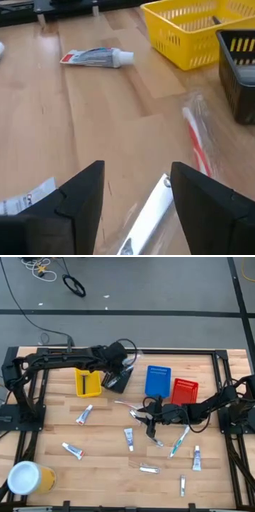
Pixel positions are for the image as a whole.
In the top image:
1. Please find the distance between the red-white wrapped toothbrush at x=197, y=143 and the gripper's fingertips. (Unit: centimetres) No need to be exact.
Around 12 centimetres, I'd say.
